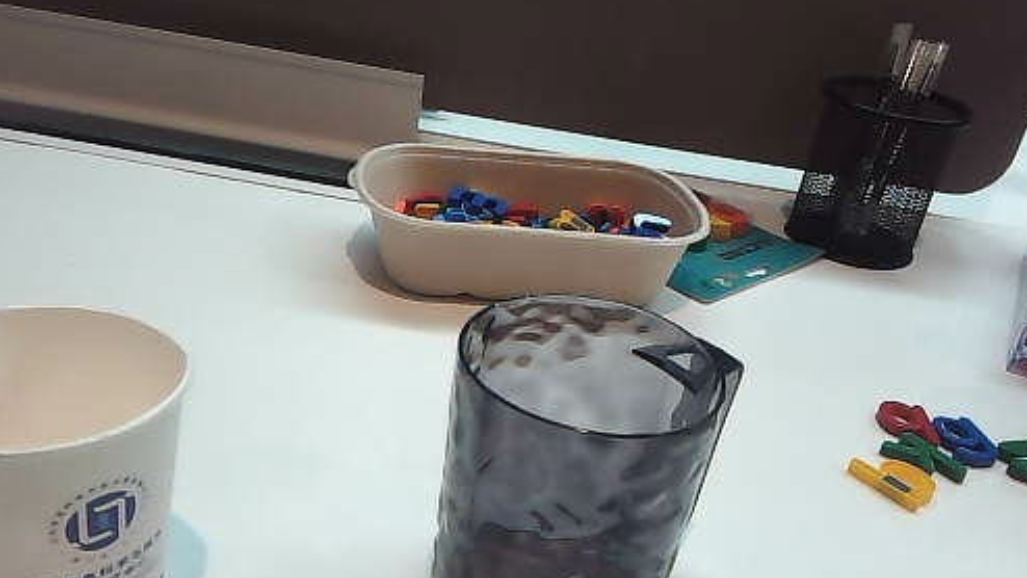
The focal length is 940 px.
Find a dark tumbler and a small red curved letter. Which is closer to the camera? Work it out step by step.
Dark tumbler: pixel (578, 489), depth ≈ 24.0 cm
Small red curved letter: pixel (905, 418), depth ≈ 43.9 cm
Comparison: 24.0 < 43.9
Answer: dark tumbler
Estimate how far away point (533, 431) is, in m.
0.23
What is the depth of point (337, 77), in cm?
65.1
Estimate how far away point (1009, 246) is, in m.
0.67
